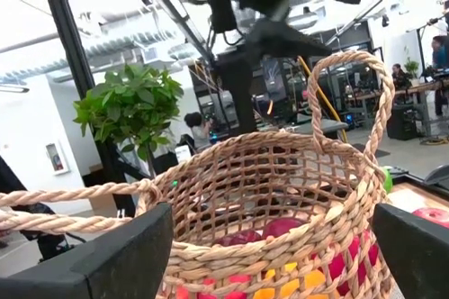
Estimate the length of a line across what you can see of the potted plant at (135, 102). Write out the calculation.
Real size ≈ 18.3 cm
Endpoints: (112, 141), (156, 69)
Size in pixels = sqrt((156 - 112)^2 + (141 - 69)^2) = 84 px
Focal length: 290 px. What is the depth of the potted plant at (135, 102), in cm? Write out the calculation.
Distance from the camera = focal length * real size / size in pixels = 290 * 18.3 / 84 = 63.2 cm
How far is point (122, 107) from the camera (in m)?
0.587
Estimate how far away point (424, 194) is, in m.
0.640
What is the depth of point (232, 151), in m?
0.438
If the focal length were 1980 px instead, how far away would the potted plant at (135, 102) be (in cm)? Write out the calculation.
Distance from the camera = focal length * real size / size in pixels = 1980 * 18.3 / 84 = 431.4 cm
